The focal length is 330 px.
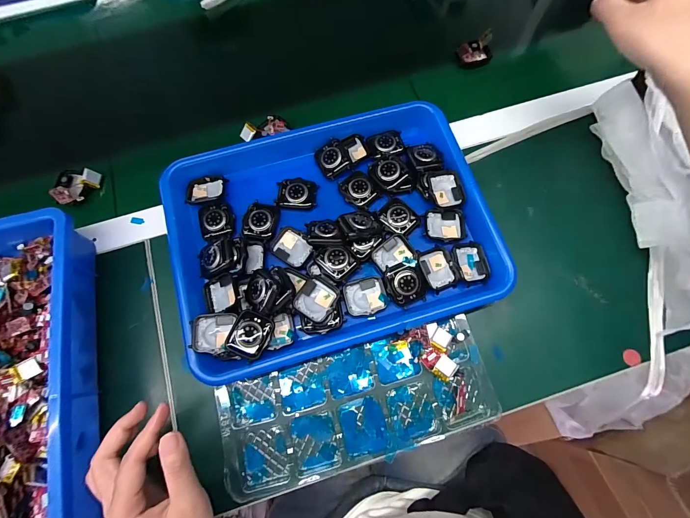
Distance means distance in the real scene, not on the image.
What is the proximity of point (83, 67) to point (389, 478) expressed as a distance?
3.919ft

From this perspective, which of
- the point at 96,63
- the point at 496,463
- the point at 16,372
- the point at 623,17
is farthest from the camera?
the point at 96,63

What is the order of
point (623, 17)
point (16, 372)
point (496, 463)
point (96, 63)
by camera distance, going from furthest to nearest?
point (96, 63) → point (496, 463) → point (16, 372) → point (623, 17)

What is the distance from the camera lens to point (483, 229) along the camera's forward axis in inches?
13.47

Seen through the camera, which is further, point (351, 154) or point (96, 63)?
point (96, 63)

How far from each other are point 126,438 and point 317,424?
0.529ft

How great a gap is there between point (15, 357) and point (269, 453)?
277mm

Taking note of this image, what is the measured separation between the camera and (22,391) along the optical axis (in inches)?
11.92

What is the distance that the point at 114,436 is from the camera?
26.4cm

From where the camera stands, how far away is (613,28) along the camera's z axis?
286 millimetres

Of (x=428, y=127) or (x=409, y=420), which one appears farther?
(x=428, y=127)

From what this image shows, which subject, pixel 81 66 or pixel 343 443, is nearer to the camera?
pixel 343 443

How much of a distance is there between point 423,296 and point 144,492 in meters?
0.282

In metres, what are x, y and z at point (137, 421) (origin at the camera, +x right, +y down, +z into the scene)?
(-0.174, 0.137, 0.275)

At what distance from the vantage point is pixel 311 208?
0.366 m

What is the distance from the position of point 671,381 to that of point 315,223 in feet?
2.489

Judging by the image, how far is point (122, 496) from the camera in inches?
9.28

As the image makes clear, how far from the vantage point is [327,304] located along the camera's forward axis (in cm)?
32.4

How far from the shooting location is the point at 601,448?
0.631 metres

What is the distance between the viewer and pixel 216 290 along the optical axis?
13.37 inches

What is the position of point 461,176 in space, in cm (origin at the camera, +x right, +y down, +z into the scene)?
(12.6, -8.9, 35.7)

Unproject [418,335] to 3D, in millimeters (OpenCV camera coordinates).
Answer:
(74, 76, 327)

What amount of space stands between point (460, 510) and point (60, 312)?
0.450 m
